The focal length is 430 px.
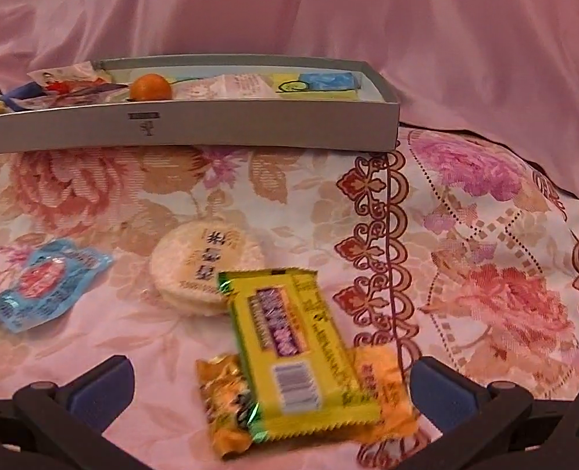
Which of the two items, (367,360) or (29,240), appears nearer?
(367,360)

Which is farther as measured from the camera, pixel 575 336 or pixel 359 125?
pixel 359 125

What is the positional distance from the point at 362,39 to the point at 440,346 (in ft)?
1.40

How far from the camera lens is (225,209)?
1.029ft

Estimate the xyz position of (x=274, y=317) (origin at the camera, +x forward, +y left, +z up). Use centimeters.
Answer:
(21.0, 0.7, -4.1)

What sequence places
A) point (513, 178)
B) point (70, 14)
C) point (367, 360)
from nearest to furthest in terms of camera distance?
point (367, 360), point (513, 178), point (70, 14)

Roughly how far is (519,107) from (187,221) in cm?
42.8

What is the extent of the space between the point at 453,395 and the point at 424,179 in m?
0.22

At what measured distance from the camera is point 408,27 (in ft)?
1.64

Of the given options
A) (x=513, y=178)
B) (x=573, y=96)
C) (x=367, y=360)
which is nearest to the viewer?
(x=367, y=360)

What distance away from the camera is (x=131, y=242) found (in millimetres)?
299

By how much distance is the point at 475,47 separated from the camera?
0.48 metres

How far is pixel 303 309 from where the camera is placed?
0.22 metres

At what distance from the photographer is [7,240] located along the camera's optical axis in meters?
0.30

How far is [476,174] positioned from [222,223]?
0.18m

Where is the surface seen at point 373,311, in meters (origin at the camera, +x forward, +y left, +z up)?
(0.249, -0.050, -0.045)

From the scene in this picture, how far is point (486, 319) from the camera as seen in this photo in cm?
23.8

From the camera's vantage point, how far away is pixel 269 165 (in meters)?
0.31

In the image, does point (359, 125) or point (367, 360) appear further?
point (359, 125)

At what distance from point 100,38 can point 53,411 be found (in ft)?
1.86

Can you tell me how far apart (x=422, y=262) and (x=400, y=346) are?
0.08m

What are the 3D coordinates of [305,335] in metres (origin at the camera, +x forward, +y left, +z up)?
(0.200, -0.008, -0.048)

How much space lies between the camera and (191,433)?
0.17 metres
